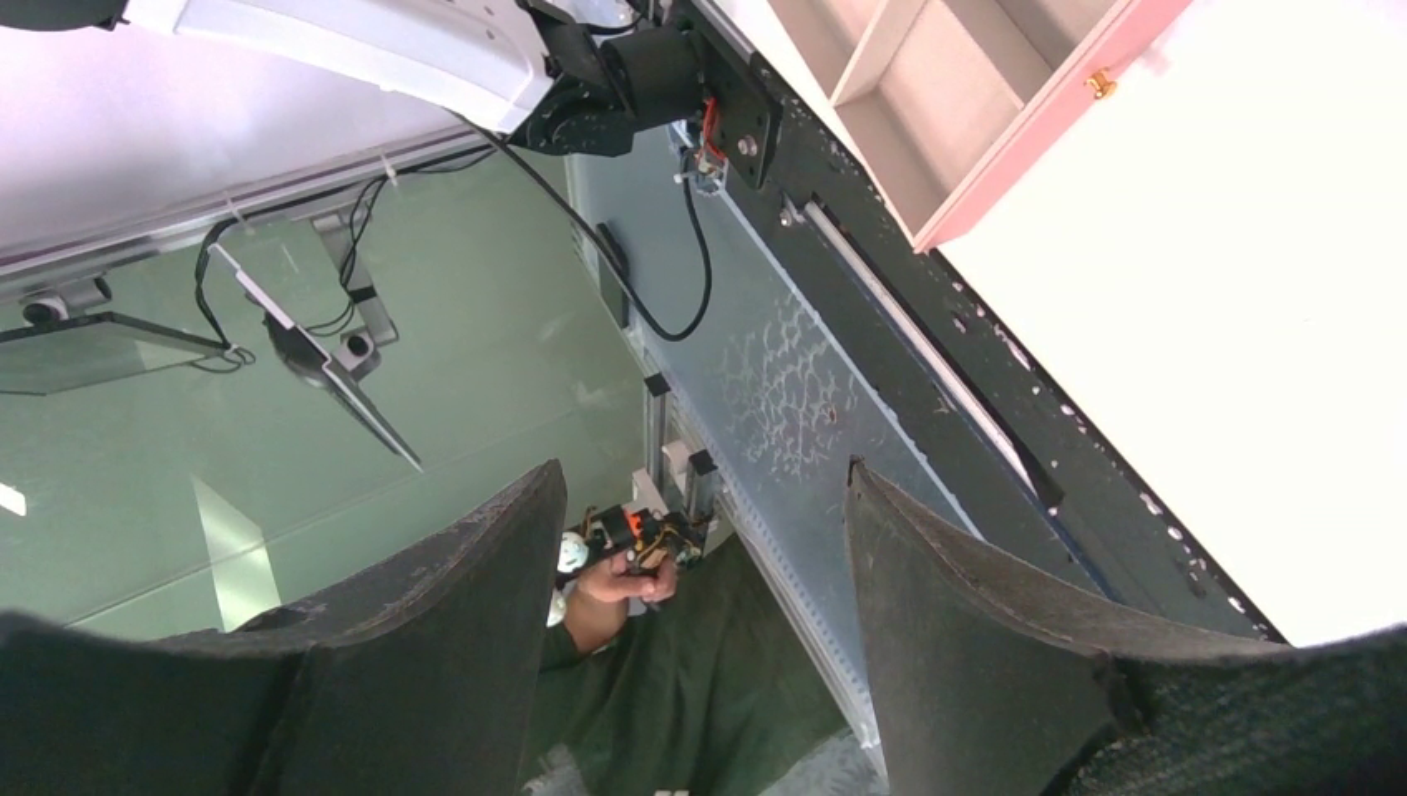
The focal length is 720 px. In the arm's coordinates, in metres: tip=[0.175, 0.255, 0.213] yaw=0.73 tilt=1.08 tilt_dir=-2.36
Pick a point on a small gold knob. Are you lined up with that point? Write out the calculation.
Small gold knob: pixel (1100, 83)
Going straight down, the gripper lands at: (1318, 191)
Offset right in the image ≈ -0.069 m
Offset up in the image ≈ 0.004 m
Image right, in the arm's axes = (cos(yaw), sin(yaw)) = (cos(0.73), sin(0.73)) = (0.745, 0.667)
Image up, in the arm's axes = (-sin(yaw), cos(yaw)) = (-0.667, 0.745)
Move = offset right × image right + offset up × image up = -0.069 × (0.745, 0.667) + 0.004 × (-0.667, 0.745) = (-0.054, -0.043) m
New position = tip + move = (0.175, 0.255) + (-0.054, -0.043) = (0.121, 0.212) m
Distance to move = √((-0.054)² + (-0.043)²) = 0.069 m
Lined up (within 0.02 m)? 0.069 ≥ 0.02, so no
